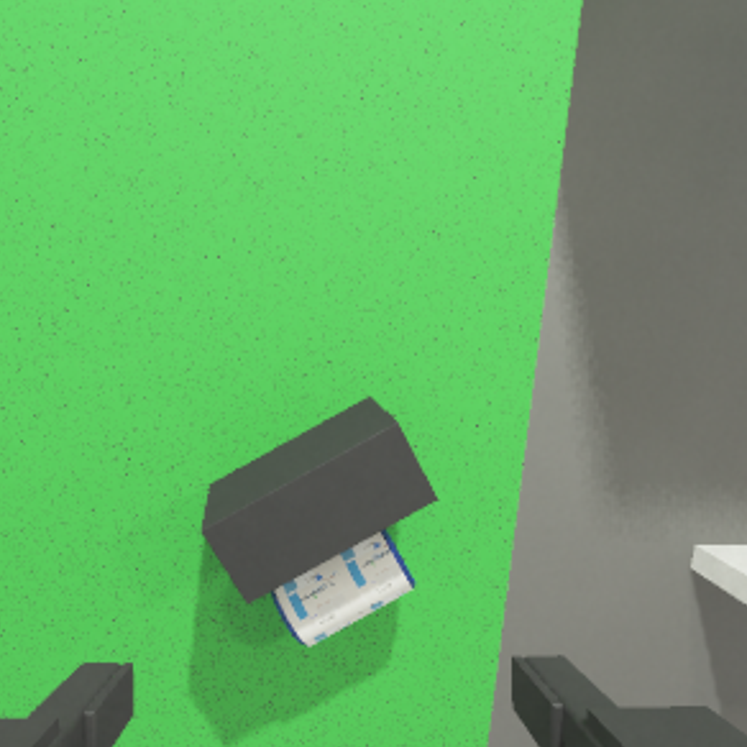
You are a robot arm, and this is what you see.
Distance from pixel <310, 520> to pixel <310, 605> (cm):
9.7
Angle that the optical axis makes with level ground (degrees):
77
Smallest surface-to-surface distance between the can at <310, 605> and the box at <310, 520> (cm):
1.7
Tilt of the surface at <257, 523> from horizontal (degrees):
0
